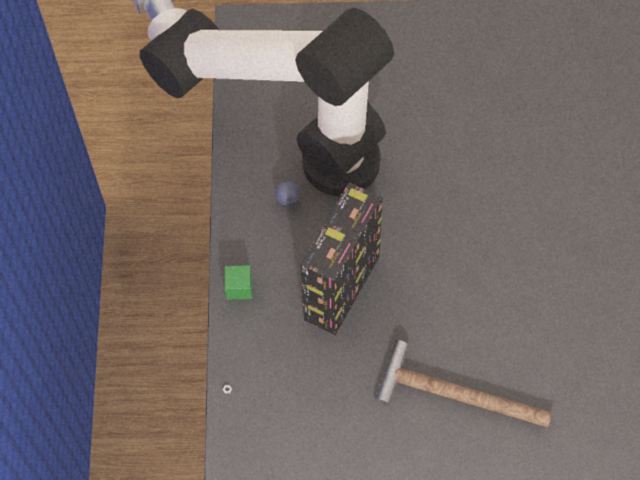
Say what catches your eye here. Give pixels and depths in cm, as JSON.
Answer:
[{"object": "ball", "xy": [287, 193], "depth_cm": 237.0}, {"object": "hammer", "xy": [449, 390], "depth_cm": 221.6}]

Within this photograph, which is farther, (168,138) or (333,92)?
(168,138)

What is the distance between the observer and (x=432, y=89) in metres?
2.51

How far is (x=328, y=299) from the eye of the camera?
2.17 metres

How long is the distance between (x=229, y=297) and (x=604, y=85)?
2.660ft

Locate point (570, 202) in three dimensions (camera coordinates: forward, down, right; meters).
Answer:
(2.398, -0.067, 0.446)

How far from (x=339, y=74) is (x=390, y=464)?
636mm

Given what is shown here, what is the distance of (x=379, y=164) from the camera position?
2.41 meters

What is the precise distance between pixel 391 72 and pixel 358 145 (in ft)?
0.89

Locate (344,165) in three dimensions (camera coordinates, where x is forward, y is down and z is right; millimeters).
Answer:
(2311, -128, 42)

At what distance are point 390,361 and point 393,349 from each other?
0.02 meters

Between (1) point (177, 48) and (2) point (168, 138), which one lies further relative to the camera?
(2) point (168, 138)

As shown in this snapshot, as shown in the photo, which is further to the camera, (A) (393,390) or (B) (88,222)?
(B) (88,222)

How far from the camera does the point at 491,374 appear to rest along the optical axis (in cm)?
225.4

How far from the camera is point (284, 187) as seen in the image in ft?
7.79

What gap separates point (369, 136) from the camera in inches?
91.52

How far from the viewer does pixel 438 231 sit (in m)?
2.38

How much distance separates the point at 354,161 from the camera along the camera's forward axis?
2328 mm
